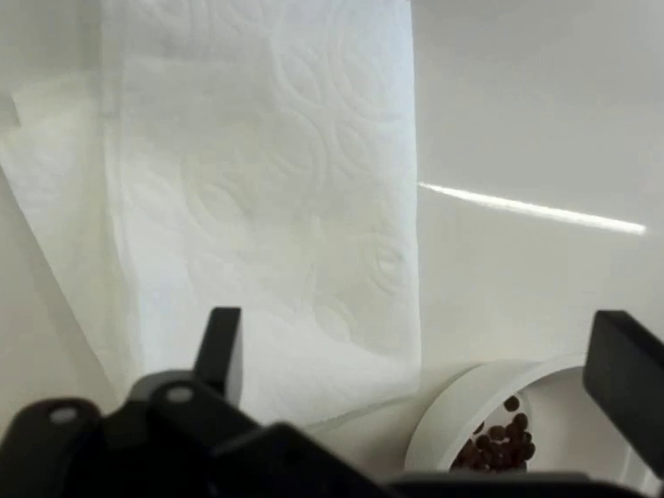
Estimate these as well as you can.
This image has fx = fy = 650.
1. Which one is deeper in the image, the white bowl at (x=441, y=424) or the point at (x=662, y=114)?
point at (x=662, y=114)
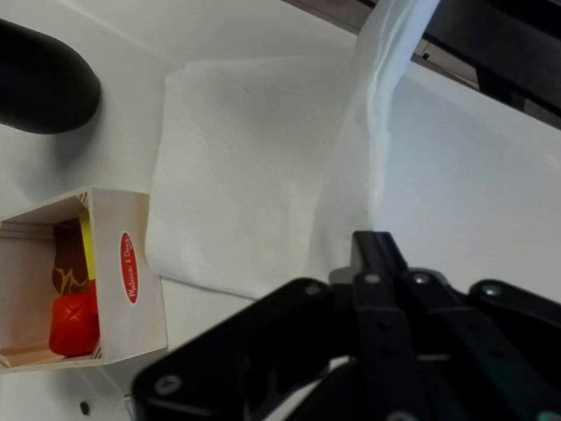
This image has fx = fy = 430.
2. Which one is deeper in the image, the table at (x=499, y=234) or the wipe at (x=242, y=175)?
wipe
